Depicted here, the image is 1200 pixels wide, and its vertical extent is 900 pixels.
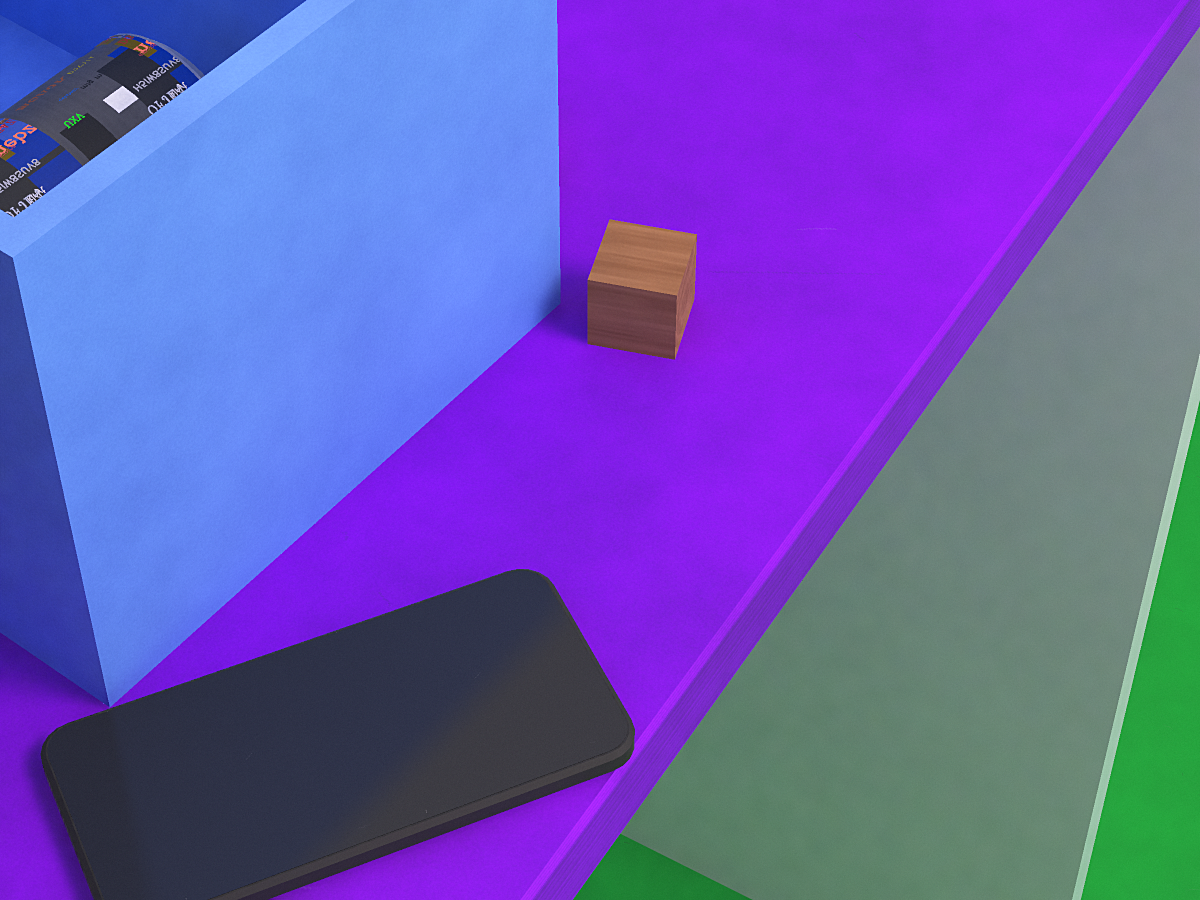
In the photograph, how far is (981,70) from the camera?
3.065ft

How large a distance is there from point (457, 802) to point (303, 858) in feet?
0.141

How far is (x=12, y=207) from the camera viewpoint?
2.593 ft

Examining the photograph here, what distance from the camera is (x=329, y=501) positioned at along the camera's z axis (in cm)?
79.7

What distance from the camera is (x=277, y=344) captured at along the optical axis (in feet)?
2.408

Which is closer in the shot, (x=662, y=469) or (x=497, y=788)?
(x=497, y=788)

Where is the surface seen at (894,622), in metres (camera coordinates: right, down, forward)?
(0.155, 0.091, 1.442)

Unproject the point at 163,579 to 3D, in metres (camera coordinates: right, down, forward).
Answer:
(-0.119, 0.035, 0.742)

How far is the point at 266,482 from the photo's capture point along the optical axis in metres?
0.763

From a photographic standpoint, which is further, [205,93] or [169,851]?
[169,851]

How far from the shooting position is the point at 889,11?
0.956m

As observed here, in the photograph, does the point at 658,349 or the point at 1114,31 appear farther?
the point at 1114,31

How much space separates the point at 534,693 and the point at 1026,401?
0.584 meters

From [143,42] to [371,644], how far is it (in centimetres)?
21.0

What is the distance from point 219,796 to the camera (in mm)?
721

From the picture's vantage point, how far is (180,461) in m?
0.722

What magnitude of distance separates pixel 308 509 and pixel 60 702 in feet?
0.298
